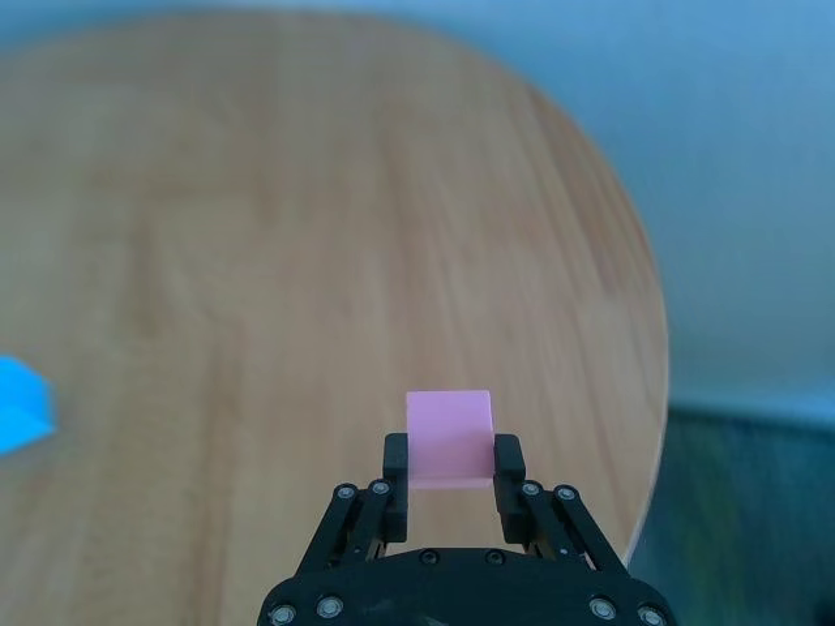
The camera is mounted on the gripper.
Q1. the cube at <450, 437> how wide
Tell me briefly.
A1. 1.1 inches wide.

